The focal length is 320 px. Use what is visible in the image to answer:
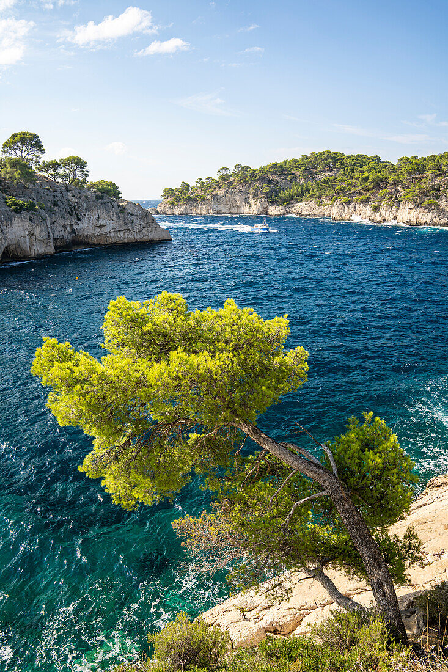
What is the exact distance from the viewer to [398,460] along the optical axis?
1011 cm

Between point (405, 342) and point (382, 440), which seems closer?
point (382, 440)

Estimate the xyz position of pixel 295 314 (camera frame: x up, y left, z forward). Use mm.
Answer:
(2782, -9170, 41625)

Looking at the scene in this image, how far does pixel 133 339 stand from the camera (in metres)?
11.9

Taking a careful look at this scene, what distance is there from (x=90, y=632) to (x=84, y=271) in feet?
205

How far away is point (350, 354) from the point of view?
31.3m

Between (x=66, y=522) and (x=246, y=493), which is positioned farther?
(x=66, y=522)

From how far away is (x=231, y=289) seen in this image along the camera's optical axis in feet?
178

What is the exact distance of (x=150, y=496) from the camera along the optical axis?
11.4 m

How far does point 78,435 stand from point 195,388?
1640 centimetres

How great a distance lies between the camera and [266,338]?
40.4ft

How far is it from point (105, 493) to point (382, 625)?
15.1 m

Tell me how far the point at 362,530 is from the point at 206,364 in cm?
685

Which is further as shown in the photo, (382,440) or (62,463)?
(62,463)

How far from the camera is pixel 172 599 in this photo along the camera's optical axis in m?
13.5

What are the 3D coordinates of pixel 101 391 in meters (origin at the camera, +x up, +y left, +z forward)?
(-1.71, 3.75, 9.91)

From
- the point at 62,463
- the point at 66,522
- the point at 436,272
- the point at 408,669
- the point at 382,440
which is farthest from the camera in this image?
the point at 436,272

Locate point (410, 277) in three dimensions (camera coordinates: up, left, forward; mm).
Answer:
(10154, -32430, 56469)

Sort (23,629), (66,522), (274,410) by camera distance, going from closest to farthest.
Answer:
(23,629) < (66,522) < (274,410)

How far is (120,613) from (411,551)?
11.5 m

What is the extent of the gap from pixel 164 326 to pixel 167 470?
16.8ft

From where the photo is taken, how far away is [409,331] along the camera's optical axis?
35500 millimetres

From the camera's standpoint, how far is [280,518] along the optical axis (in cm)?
1059
